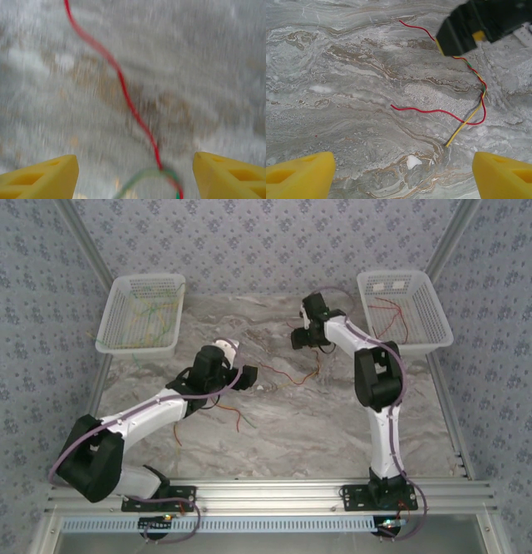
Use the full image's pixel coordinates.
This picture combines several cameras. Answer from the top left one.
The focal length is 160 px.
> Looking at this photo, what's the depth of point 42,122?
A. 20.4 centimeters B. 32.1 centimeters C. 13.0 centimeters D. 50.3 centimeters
C
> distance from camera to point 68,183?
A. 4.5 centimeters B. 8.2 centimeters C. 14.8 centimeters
B
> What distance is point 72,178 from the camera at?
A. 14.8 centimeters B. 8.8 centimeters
B
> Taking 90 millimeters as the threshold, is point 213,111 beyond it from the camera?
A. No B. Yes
B
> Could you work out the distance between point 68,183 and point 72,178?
0.6 centimeters
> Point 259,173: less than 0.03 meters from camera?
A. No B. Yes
A
